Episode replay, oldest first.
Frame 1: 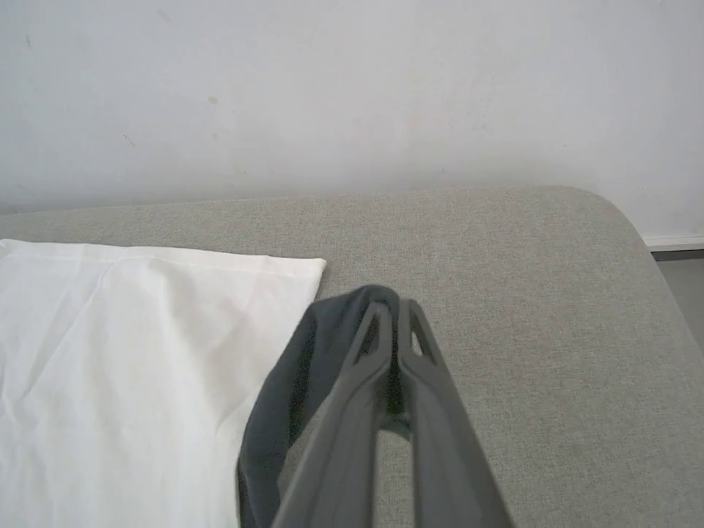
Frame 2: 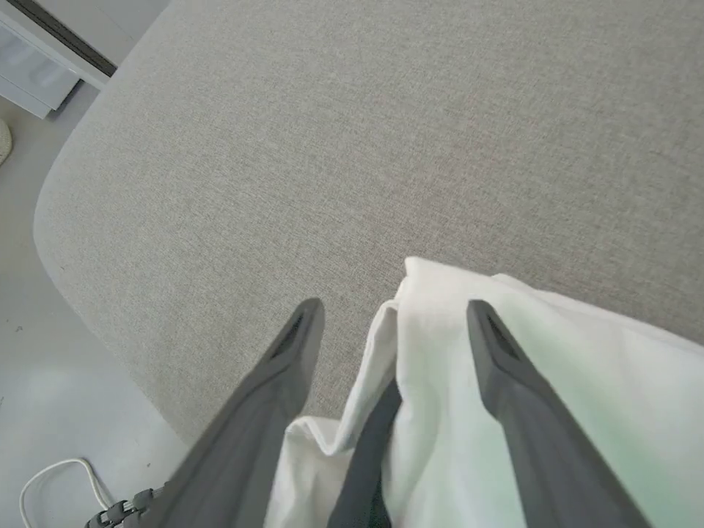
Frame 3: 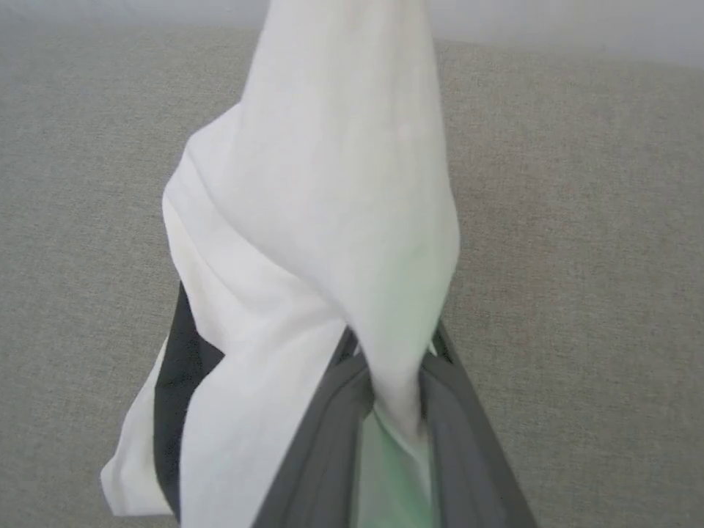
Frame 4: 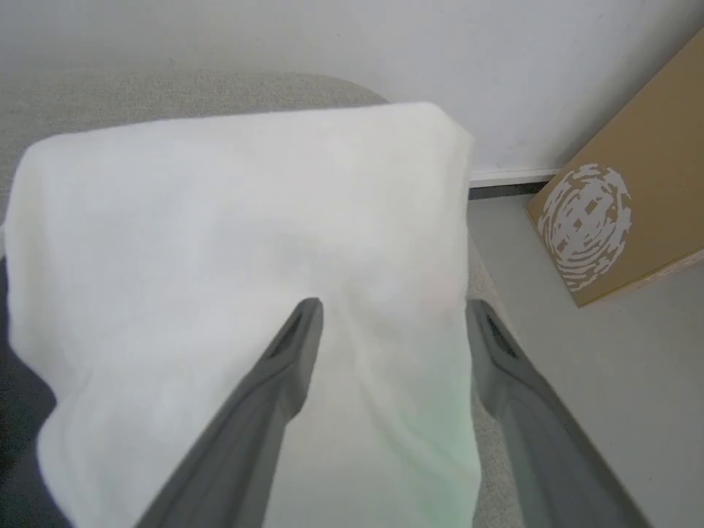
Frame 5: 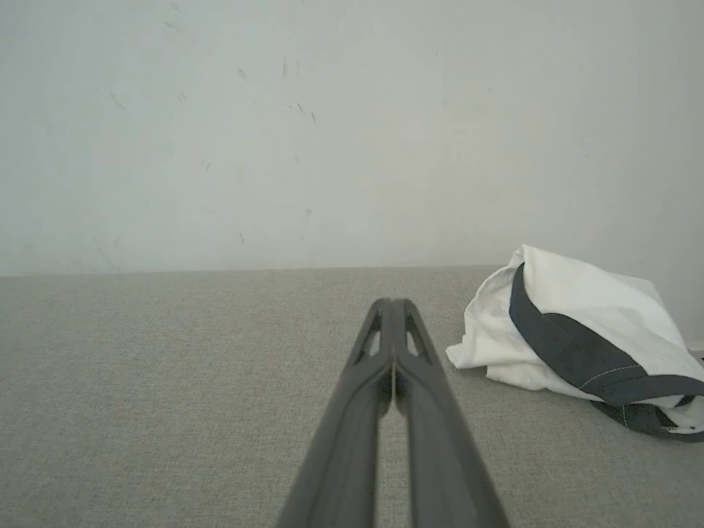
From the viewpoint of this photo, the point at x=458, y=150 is 22 inches away.
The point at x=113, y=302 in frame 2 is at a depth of 12 inches.
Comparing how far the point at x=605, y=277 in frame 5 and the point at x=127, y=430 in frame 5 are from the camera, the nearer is the point at x=127, y=430 in frame 5.
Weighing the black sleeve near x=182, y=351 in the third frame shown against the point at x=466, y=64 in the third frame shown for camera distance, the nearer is the black sleeve near x=182, y=351 in the third frame shown.
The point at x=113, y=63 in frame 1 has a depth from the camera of 15 inches.
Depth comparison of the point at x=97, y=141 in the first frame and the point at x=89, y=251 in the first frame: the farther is the point at x=97, y=141 in the first frame.
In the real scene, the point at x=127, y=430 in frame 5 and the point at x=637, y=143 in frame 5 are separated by 29 inches, point to point.
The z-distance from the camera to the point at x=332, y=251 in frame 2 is 8 inches.
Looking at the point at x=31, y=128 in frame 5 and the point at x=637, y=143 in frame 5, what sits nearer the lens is the point at x=637, y=143 in frame 5.
